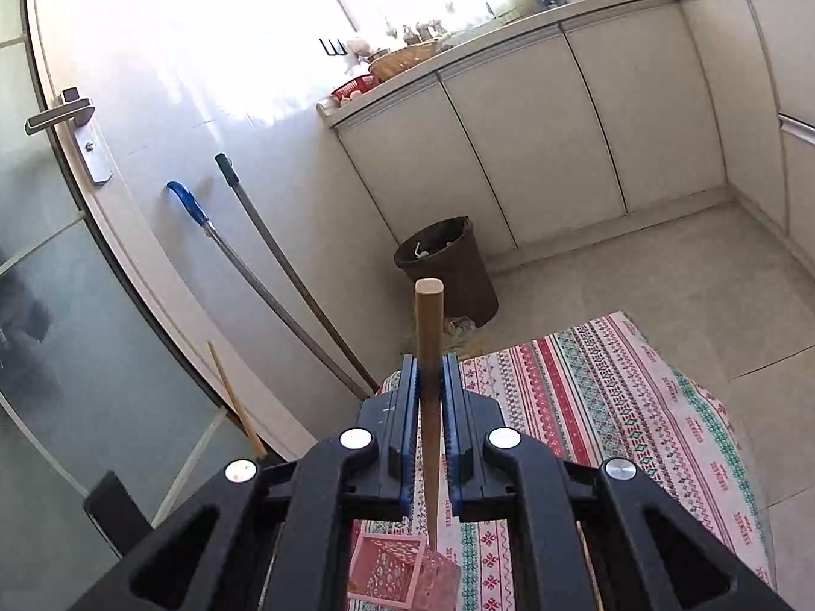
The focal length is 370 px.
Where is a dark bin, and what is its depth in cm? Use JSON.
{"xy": [449, 270], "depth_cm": 104.2}
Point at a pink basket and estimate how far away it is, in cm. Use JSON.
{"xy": [389, 571], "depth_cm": 30.1}
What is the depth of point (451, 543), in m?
0.35
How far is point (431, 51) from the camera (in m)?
1.10
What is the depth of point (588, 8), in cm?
77.7
